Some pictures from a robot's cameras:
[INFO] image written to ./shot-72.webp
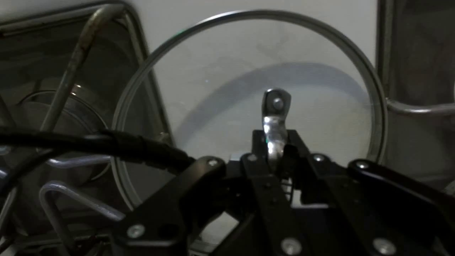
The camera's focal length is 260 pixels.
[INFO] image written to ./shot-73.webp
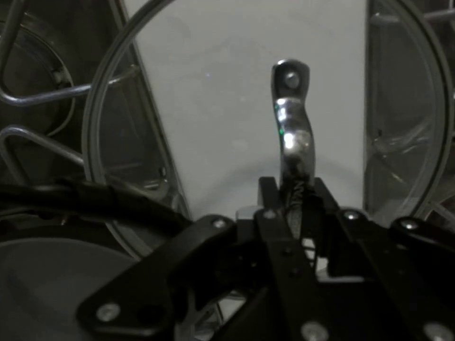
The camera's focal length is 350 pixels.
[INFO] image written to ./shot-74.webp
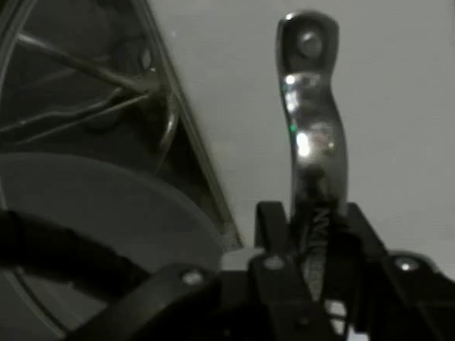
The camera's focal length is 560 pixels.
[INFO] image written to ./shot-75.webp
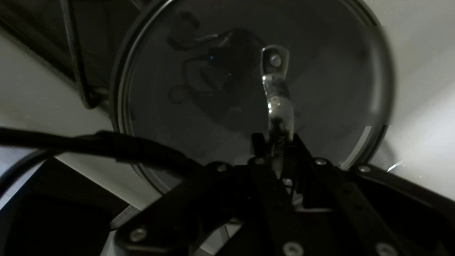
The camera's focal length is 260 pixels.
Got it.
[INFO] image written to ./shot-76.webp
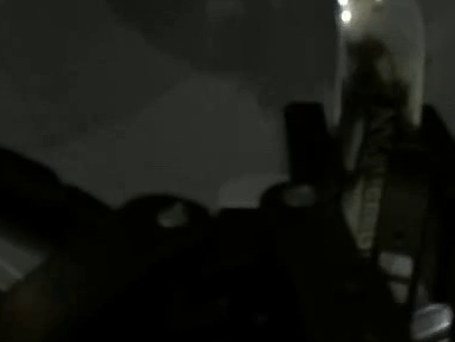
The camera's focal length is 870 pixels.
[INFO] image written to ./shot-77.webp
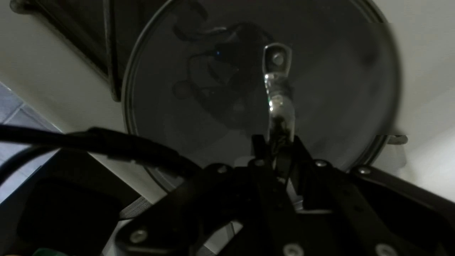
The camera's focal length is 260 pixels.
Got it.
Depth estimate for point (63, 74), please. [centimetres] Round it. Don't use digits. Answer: Twenty-five centimetres
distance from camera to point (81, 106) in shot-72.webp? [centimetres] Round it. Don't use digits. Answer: Twenty-three centimetres
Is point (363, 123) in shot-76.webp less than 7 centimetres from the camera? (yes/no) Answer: No
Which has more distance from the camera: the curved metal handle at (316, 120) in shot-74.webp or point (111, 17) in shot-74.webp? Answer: Point (111, 17) in shot-74.webp
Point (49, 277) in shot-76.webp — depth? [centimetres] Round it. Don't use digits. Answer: Eleven centimetres
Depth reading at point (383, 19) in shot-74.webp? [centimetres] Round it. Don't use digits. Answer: Thirty-four centimetres
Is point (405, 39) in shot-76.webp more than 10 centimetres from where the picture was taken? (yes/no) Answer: Yes
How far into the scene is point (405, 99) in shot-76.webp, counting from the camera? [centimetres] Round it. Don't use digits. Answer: Sixteen centimetres
